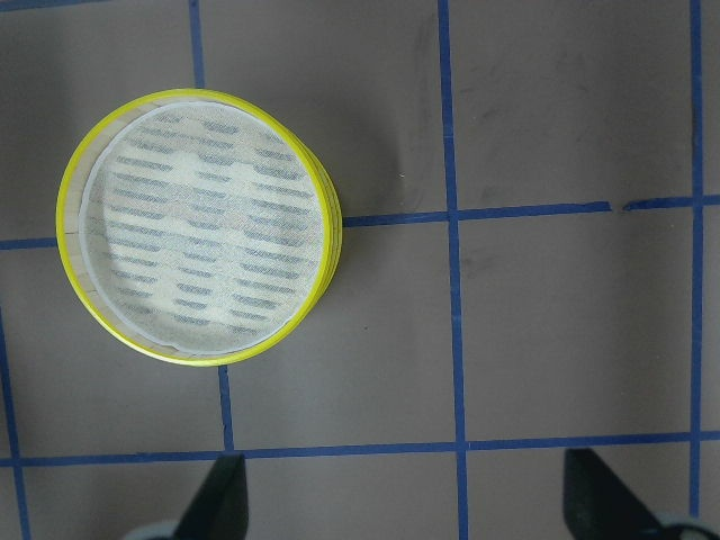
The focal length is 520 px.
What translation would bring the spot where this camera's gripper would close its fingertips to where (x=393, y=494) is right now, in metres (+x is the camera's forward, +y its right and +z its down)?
(0.389, 0.017, 0.180)

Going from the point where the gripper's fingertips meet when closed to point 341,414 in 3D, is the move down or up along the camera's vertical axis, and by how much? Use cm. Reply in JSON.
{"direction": "down", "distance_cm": 9.4}

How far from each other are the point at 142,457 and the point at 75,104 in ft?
1.226

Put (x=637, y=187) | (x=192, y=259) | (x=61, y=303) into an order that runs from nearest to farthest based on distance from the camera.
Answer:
1. (x=192, y=259)
2. (x=637, y=187)
3. (x=61, y=303)

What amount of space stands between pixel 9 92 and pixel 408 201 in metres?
0.419

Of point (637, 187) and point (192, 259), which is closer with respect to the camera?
point (192, 259)

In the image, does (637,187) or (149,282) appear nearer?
(149,282)

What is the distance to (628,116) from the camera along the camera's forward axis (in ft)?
1.630

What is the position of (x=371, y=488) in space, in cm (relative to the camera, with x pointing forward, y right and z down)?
(54.9, 0.5, 23.5)

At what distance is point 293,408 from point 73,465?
251 millimetres

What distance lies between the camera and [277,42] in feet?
1.655

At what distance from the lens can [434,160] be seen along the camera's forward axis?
20.06 inches

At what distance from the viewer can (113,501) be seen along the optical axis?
565 millimetres

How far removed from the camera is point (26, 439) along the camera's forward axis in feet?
1.842

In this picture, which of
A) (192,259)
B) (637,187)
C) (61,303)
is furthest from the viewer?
(61,303)

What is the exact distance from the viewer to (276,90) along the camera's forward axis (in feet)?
1.671

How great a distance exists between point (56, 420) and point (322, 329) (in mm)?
307

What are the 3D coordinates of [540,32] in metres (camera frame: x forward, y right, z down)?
(0.492, 0.165, -0.223)

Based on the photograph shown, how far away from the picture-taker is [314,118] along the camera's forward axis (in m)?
0.510

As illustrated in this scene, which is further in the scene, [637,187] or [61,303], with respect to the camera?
[61,303]

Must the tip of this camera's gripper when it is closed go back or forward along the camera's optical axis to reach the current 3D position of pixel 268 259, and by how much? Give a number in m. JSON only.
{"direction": "forward", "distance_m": 0.279}

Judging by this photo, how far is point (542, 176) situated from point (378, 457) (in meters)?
0.331

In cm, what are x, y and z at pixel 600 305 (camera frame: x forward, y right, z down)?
(51.7, 23.2, 3.9)

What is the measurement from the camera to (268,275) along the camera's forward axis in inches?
17.32

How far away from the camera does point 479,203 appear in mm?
512

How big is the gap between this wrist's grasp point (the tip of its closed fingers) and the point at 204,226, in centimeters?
33.0

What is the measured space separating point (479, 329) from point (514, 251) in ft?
0.280
